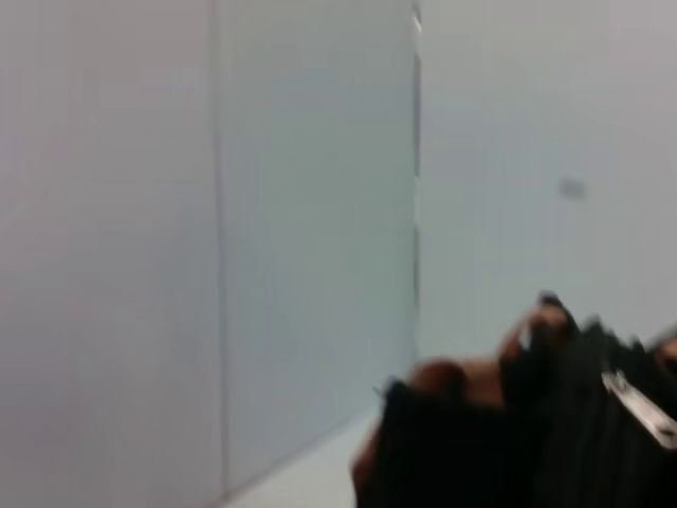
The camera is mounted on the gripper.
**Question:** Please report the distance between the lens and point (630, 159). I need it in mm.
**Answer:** 771 mm.

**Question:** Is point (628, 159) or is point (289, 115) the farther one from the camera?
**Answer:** Point (628, 159).

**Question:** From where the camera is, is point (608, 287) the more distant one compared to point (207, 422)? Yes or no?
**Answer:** Yes.

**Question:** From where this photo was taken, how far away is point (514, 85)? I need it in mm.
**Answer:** 811 mm.

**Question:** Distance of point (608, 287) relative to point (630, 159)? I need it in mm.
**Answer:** 157 mm.

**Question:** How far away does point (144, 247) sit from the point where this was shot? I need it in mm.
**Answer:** 479 mm.

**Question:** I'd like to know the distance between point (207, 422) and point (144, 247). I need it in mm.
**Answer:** 169 mm.

